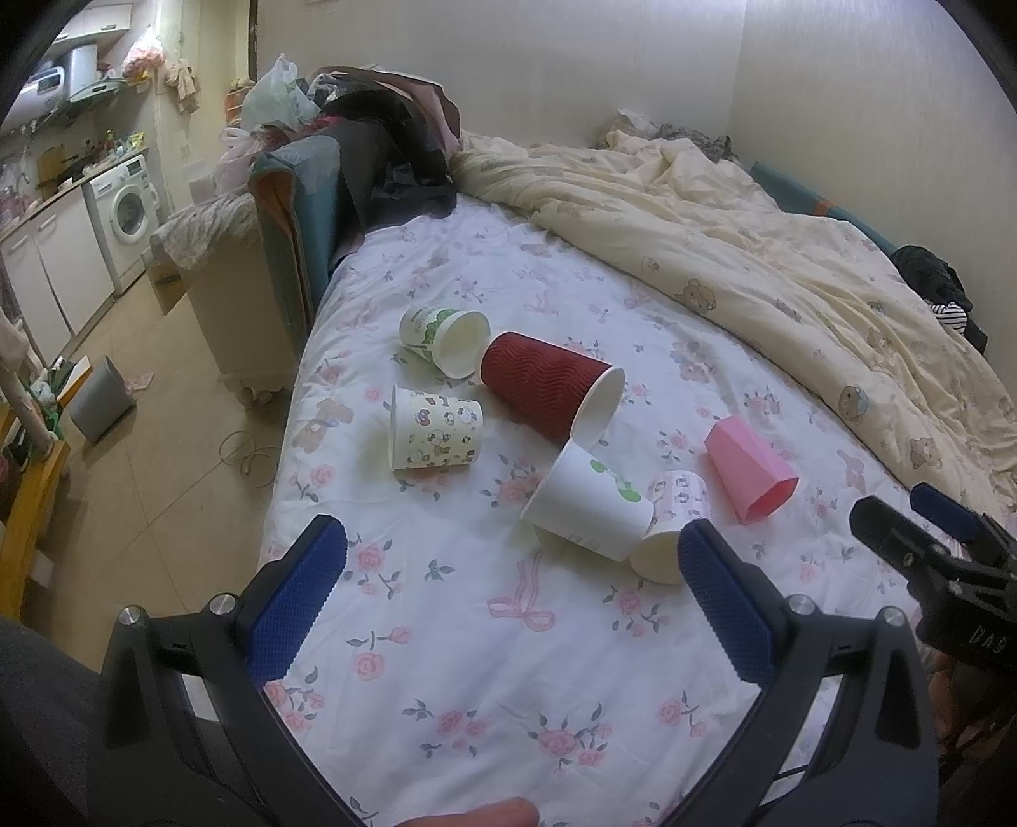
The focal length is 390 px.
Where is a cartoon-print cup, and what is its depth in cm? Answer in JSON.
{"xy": [436, 436], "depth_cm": 28.8}
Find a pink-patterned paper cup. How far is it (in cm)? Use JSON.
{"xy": [671, 528], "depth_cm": 23.8}
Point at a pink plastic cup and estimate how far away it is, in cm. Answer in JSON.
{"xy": [750, 471], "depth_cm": 29.7}
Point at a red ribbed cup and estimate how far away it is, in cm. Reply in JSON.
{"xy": [547, 389], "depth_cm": 32.4}
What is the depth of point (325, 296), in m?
0.48
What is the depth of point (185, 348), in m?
1.07
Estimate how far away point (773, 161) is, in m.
1.08
